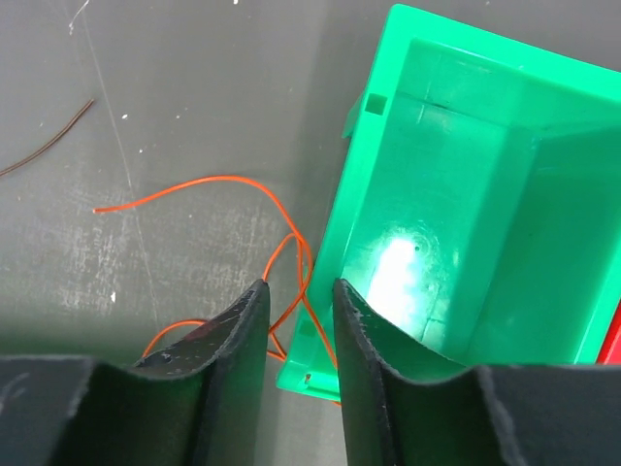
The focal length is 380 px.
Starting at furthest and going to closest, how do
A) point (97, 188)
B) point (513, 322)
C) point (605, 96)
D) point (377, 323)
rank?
1. point (97, 188)
2. point (513, 322)
3. point (605, 96)
4. point (377, 323)

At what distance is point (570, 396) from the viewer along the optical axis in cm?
3.2

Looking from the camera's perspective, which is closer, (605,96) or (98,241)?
(605,96)

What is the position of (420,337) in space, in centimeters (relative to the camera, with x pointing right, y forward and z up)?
(6.7, 23.1, -6.2)

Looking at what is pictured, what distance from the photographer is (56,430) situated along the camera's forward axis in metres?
0.030

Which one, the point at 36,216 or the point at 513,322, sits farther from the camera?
the point at 36,216

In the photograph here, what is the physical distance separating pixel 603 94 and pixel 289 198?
148 mm

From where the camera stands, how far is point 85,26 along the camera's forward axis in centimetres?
20.6

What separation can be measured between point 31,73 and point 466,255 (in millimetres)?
268

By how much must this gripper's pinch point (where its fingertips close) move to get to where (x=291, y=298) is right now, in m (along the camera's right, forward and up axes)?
(-0.008, 0.081, -0.017)

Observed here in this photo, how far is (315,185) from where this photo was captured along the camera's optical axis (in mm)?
220

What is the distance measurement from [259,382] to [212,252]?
0.122 meters

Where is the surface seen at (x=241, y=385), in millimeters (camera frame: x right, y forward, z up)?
(-15, 82, -32)

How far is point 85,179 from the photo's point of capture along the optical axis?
0.717 ft

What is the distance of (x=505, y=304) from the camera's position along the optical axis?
8.19 inches

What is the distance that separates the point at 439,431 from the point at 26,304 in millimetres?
265

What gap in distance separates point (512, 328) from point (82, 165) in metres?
0.253

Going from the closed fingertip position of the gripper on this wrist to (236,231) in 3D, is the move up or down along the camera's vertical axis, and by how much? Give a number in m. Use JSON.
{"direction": "up", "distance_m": 0.023}

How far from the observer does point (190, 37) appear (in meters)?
0.207

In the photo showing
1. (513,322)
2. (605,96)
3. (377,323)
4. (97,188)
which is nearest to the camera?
(377,323)

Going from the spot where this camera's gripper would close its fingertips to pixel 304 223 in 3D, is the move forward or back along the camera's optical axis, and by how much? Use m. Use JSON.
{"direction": "forward", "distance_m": 0.074}

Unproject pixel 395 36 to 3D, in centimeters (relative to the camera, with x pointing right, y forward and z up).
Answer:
(3.0, 13.3, 7.0)

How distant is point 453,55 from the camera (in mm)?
138

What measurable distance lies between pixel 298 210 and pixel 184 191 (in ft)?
0.219

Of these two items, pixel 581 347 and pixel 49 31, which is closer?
pixel 581 347

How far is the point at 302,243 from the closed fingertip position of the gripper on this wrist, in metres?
0.076

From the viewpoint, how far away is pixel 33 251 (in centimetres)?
22.5
